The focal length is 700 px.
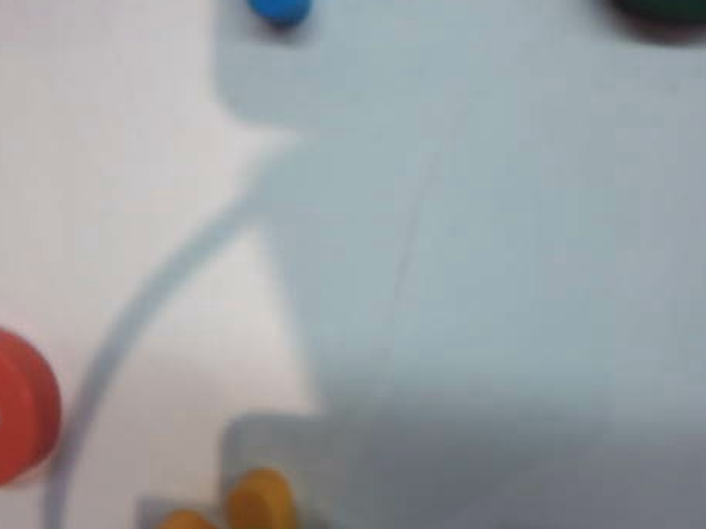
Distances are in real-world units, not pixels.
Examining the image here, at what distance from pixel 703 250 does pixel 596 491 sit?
0.114 feet

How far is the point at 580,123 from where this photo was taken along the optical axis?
0.084m

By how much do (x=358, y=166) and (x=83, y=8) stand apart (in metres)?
0.042

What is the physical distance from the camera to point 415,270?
92 millimetres

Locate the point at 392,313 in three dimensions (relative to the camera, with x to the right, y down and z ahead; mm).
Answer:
(5, 7, 94)

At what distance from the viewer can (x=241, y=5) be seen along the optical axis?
92mm

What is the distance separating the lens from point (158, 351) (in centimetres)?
10.3

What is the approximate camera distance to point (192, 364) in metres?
0.102

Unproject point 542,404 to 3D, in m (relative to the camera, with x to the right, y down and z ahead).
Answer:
(0.025, 0.019, 0.091)

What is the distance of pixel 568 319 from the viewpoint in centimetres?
8.8

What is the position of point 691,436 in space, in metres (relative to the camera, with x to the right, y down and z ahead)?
(0.044, 0.022, 0.087)

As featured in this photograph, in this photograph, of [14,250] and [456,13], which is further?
[14,250]

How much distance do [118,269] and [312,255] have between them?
2.9 cm

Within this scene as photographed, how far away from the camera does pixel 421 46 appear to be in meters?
0.088

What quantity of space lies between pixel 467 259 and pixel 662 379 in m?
0.029

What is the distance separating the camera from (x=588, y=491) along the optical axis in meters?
0.091

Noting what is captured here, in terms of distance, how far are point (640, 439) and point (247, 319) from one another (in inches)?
2.18

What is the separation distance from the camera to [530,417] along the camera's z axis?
3.59 inches

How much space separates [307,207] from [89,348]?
4.0cm
